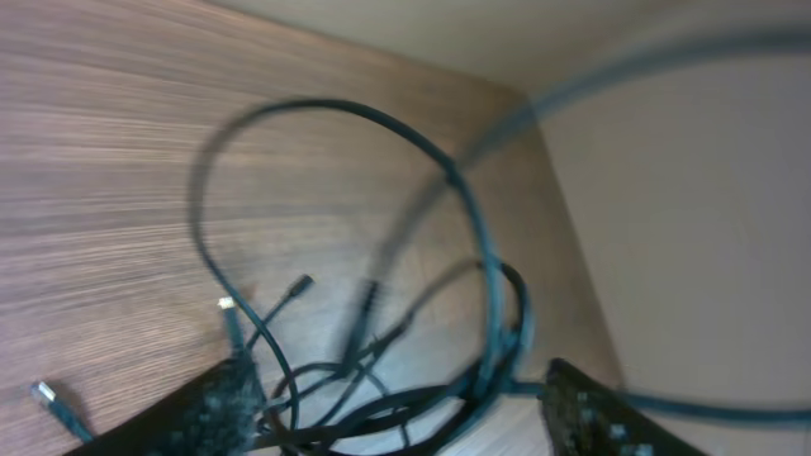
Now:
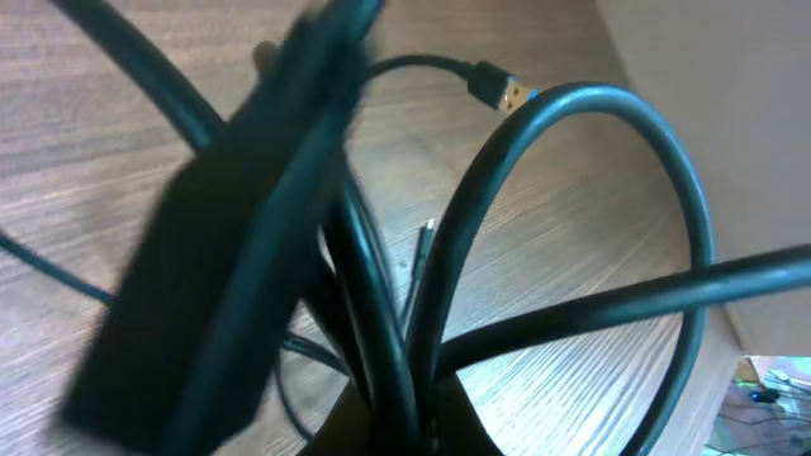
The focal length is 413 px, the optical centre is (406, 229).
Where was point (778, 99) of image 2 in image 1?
[675, 252]
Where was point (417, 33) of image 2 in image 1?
[410, 163]
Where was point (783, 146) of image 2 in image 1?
[680, 289]
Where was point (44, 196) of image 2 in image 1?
[139, 244]
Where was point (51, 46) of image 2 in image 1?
[166, 143]
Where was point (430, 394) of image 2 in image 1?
on the gripper
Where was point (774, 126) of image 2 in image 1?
[673, 272]
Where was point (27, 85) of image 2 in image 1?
[146, 167]
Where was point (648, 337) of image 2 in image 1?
hidden
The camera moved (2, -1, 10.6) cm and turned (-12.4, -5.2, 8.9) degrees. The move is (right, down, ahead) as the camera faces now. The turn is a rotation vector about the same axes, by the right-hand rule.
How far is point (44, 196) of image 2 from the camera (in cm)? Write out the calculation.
Match in image 1: (139, 244)
Lens distortion: small
Corrected for the turn = (139, 244) rotated by (12.4, 5.2, -8.9) degrees = (187, 192)
Parallax in x = 187 − 44 = 143 px
Pixels from centre = 187 − 406 = -219 px
Depth = (focal length × move right − pixels from centre × move ahead) ÷ parallax = (413 × 2 − (-219) × 10.6) ÷ 143 = (826 − (-2321.4)) ÷ 143 = 3147.4 ÷ 143 = 22.0 cm
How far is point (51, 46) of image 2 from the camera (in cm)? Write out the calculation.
Match in image 1: (166, 143)
Lens distortion: small
Corrected for the turn = (166, 143) rotated by (12.4, 5.2, -8.9) degrees = (184, 88)
Parallax in x = 184 − 51 = 133 px
Pixels from centre = 184 − 406 = -222 px
Depth = (focal length × move right − pixels from centre × move ahead) ÷ parallax = (413 × 2 − (-222) × 10.6) ÷ 133 = (826 − (-2353.2)) ÷ 133 = 3179.2 ÷ 133 = 23.9 cm
